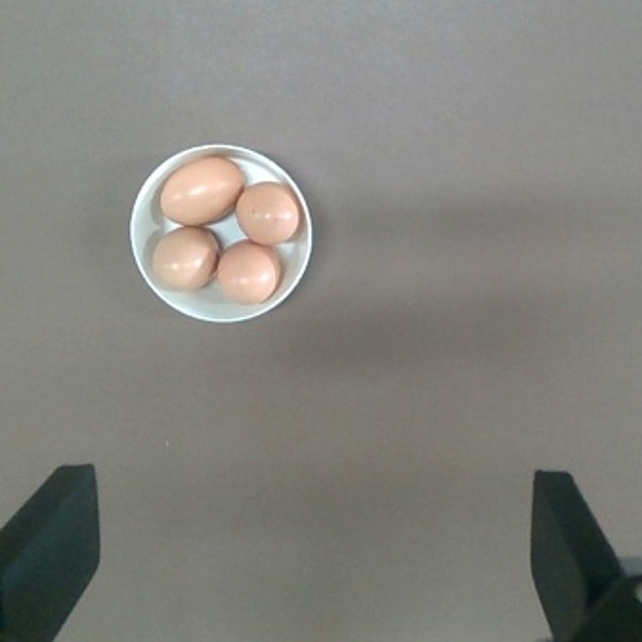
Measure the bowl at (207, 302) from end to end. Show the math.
Physical size ≈ 12.1 cm
Edge pixels: (130, 233), (310, 233)
Size in pixels = 310 − 130 = 180 px
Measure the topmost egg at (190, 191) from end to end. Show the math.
Physical size ≈ 5.3 cm
Edge pixels: (161, 191), (241, 191)
Size in pixels = 241 − 161 = 80 px
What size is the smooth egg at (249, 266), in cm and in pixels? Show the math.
Physical size ≈ 4.1 cm
Edge pixels: (249, 241), (249, 302)
Size in pixels = 302 − 241 = 61 px
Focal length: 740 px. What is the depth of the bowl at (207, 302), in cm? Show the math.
Distance from the camera = focal length × physical size / size in pixels = 740 × 12.1 / 180 = 49.7 cm
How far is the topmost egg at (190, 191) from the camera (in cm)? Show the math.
Distance from the camera = focal length × physical size / size in pixels = 740 × 5.3 / 80 = 49.0 cm
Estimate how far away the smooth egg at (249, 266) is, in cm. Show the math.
Distance from the camera = focal length × physical size / size in pixels = 740 × 4.1 / 61 = 49.7 cm
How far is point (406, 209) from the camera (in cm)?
53.3
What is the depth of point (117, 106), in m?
0.516
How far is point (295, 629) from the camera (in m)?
0.589
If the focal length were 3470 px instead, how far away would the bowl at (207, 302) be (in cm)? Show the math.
Distance from the camera = focal length × physical size / size in pixels = 3470 × 12.1 / 180 = 233.3 cm
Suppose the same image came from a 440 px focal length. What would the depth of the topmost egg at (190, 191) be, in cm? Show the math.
Distance from the camera = focal length × physical size / size in pixels = 440 × 5.3 / 80 = 29.1 cm
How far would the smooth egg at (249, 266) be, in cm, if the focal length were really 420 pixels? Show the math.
Distance from the camera = focal length × physical size / size in pixels = 420 × 4.1 / 61 = 28.2 cm
